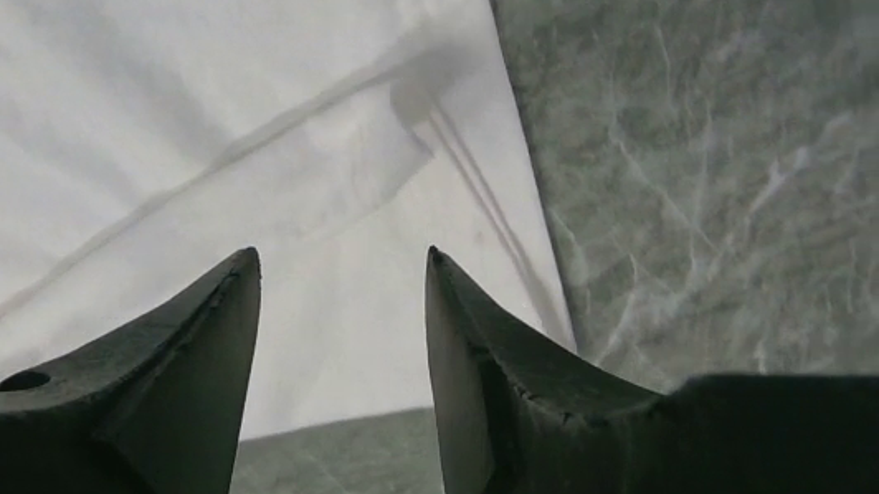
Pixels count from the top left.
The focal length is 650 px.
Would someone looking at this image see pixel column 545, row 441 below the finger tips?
yes
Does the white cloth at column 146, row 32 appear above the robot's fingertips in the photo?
yes
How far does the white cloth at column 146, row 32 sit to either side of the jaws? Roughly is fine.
left 7 cm
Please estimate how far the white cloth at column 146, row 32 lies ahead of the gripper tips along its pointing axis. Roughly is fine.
9 cm
